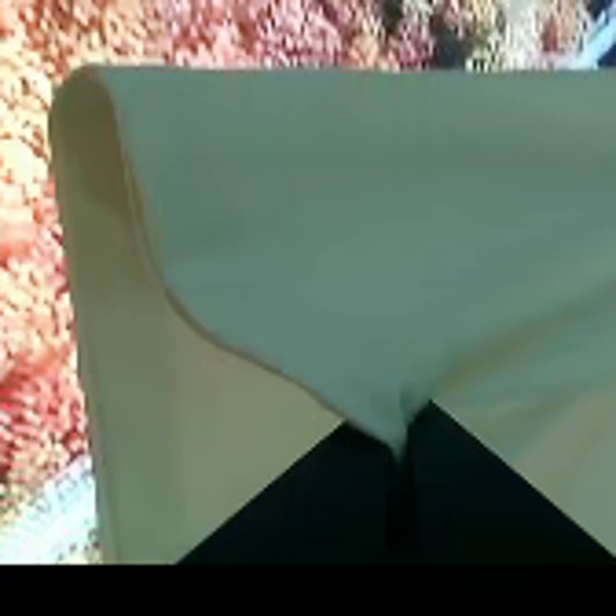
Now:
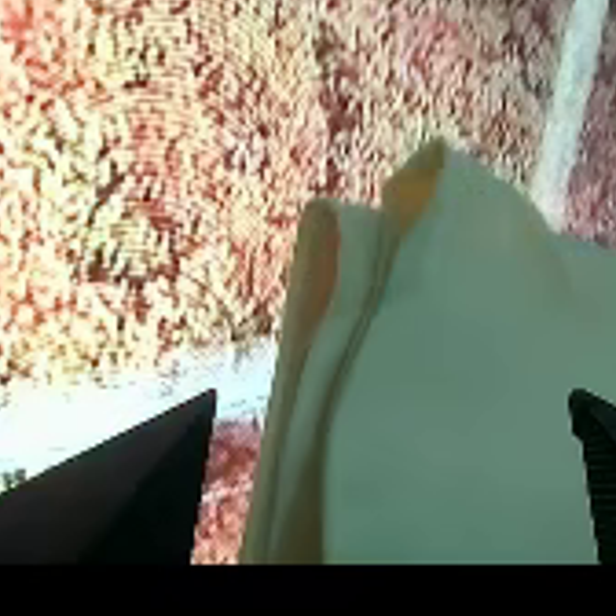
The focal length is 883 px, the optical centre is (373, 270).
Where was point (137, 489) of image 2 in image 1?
on the gripper
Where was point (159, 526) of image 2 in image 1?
on the gripper
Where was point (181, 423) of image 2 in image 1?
on the gripper
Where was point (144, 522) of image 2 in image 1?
on the gripper
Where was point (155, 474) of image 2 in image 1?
on the gripper
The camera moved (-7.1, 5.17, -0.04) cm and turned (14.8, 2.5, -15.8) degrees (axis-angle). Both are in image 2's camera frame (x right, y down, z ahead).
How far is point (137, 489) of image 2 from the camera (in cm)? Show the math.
Match in image 1: it moves with the camera, so can't triangulate
Estimated depth: about 11.9 cm
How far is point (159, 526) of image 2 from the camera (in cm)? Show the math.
Match in image 1: it moves with the camera, so can't triangulate
Estimated depth: about 12.9 cm
